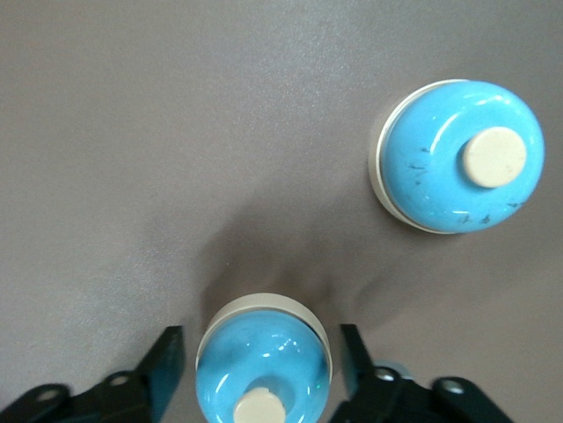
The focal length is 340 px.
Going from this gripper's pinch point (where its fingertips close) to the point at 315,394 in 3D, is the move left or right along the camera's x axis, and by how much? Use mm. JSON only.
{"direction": "right", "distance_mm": 24}

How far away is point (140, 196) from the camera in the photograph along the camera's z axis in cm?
15.9

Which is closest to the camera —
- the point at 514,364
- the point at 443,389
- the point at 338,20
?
the point at 443,389

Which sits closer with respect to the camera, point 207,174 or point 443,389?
point 443,389

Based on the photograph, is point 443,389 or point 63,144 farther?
point 63,144

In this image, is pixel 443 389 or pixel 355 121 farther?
pixel 355 121

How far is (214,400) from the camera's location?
5.23 inches

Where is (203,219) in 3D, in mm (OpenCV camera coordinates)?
(-37, 3, 160)

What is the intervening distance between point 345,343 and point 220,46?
0.448 feet

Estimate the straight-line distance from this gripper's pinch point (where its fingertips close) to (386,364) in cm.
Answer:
6.4

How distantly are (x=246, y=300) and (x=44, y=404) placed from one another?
83mm

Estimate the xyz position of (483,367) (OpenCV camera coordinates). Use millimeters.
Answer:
(99, 76, 167)

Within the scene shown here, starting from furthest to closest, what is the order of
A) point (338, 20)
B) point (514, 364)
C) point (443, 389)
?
point (514, 364) > point (338, 20) > point (443, 389)

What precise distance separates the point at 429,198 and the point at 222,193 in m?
0.089

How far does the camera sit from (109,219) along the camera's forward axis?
161mm

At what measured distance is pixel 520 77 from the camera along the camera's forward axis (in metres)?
0.147

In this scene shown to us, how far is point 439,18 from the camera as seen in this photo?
0.144m

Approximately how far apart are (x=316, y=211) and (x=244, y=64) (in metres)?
0.073

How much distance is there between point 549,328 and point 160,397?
178mm

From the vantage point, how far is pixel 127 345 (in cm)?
17.1

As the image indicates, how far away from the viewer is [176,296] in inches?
6.53

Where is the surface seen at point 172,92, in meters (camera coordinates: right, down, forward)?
(-0.050, -0.054, 0.152)

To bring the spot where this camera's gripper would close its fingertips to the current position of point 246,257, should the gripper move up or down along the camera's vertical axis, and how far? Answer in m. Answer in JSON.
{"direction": "up", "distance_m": 0.038}

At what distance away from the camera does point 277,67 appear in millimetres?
149

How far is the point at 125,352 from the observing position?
171 millimetres

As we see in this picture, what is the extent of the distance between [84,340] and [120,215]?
68 mm

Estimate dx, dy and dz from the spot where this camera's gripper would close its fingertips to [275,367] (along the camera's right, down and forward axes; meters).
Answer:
(0.008, -0.001, -0.033)
